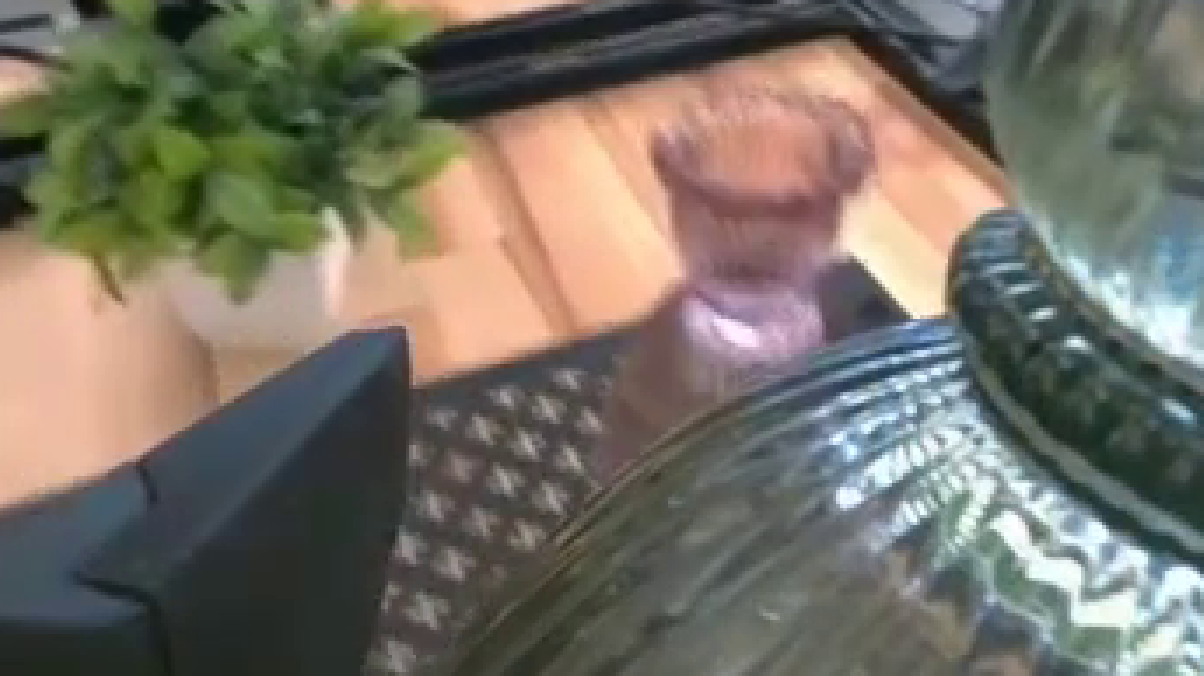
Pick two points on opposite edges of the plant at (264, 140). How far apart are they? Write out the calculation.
True size ≈ 15.7 cm
Edges: (6, 101), (439, 167)
Size in the image = √((439 - 6)² + (167 - 101)²) = 438 px
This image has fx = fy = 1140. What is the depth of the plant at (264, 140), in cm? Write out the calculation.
Distance = focal length · true size / size in the image = 1140 · 15.7 / 438 = 40.9 cm
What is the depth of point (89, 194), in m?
0.392
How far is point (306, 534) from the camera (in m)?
0.076
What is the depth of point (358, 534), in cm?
8.6
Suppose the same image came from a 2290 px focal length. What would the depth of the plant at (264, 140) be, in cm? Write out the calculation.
Distance = focal length · true size / size in the image = 2290 · 15.7 / 438 = 82.1 cm
